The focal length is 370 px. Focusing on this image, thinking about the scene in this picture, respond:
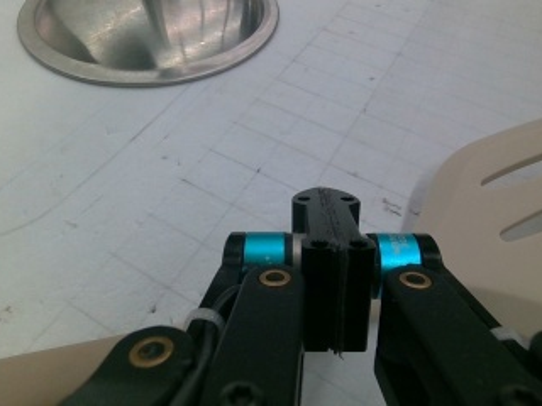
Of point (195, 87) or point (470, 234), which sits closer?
point (470, 234)

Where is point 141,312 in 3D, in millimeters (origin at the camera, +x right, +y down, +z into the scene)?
(-41, 35, 118)

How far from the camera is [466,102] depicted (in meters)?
0.19

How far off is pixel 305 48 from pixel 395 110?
6.6 cm

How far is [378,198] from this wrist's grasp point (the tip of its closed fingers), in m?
0.05

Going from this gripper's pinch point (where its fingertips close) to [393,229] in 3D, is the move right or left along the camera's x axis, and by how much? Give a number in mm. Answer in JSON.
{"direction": "right", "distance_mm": 32}

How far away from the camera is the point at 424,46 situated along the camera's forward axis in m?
0.21

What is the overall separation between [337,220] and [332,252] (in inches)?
0.49

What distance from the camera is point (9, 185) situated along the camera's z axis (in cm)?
14.5

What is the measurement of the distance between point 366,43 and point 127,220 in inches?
6.59

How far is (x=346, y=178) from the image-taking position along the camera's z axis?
0.502 ft

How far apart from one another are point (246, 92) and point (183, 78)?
0.104 ft

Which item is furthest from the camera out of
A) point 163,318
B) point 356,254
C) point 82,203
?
point 82,203

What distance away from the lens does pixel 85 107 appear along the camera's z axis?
0.17 m

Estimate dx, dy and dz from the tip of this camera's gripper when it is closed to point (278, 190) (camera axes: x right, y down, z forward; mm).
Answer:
(-12, -11, 36)

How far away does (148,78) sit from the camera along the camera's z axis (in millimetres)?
182

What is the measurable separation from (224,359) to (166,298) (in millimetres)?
80

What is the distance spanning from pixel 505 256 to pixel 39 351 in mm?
144

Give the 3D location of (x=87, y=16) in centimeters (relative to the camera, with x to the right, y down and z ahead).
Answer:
(-10.4, -10.6, 20.9)

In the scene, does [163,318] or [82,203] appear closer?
[163,318]

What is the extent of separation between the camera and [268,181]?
0.494ft

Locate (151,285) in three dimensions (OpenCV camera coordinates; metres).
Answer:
(-0.040, 0.027, 0.123)

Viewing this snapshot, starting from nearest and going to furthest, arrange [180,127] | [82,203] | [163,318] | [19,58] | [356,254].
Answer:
[356,254] → [163,318] → [82,203] → [180,127] → [19,58]

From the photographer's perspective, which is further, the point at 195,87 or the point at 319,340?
the point at 195,87

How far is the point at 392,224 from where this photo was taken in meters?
0.14

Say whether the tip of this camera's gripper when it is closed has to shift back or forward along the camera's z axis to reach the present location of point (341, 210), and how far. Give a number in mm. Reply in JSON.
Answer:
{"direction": "back", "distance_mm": 30}

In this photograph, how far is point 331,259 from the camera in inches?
2.70
